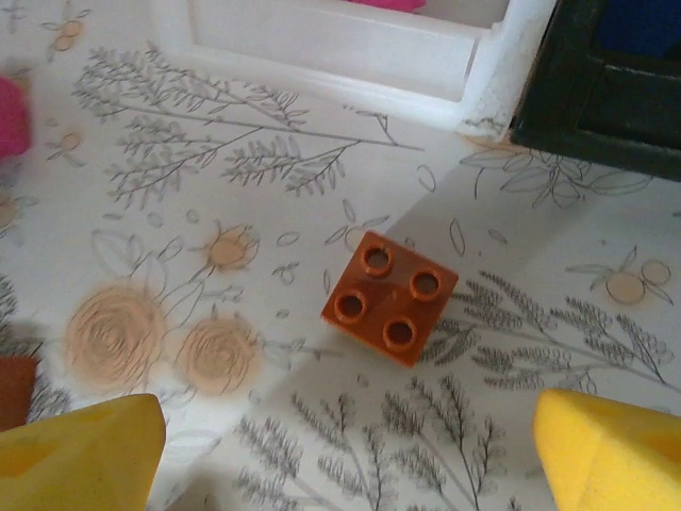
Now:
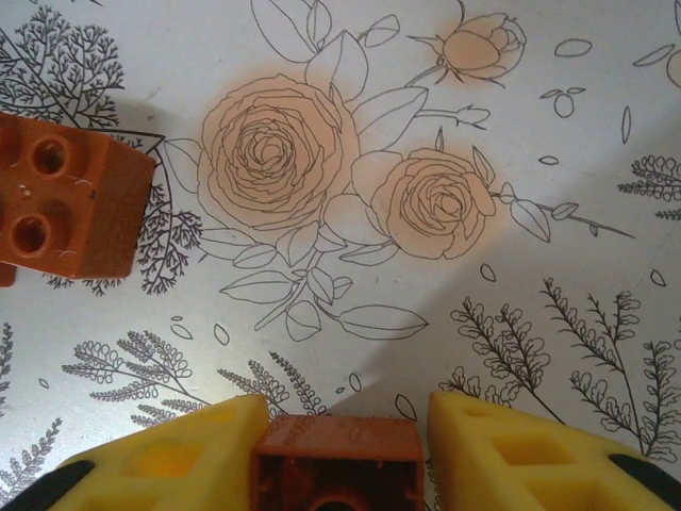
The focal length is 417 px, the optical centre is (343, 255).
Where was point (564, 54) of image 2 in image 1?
[283, 244]
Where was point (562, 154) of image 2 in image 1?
[290, 308]
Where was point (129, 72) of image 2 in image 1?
[20, 301]
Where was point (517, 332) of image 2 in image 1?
[279, 436]
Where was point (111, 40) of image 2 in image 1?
[8, 282]
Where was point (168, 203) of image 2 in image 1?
[48, 386]
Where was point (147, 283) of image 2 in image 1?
hidden
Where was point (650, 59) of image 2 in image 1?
[335, 237]
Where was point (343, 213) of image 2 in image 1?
[158, 373]
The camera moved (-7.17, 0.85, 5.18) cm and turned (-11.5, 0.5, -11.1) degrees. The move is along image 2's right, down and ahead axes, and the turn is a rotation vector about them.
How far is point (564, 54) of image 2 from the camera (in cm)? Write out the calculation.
Match in image 1: (283, 244)
Lens distortion: small
With the camera's turn undone = (283, 244) rotated by (11.5, -0.5, 11.1) degrees = (289, 147)
Parallax in x = 289 - 564 = -275 px
Pixels from centre = 289 - 343 = -54 px
Depth = (focal length × move right - pixels from centre × move ahead) / parallax = (417 × (-7.17) - (-54) × 5.18) / (-275) = (-2989.89 - (-279.72)) / (-275) = -2710.17 / (-275) = 9.9 cm
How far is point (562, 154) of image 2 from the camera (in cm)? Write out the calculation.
Match in image 1: (290, 308)
Lens distortion: small
With the camera's turn undone = (290, 308) rotated by (11.5, -0.5, 11.1) degrees = (285, 213)
Parallax in x = 285 - 562 = -277 px
Pixels from centre = 285 - 343 = -58 px
Depth = (focal length × move right - pixels from centre × move ahead) / parallax = (417 × (-7.17) - (-58) × 5.18) / (-277) = (-2989.89 - (-300.44)) / (-277) = -2689.45 / (-277) = 9.7 cm
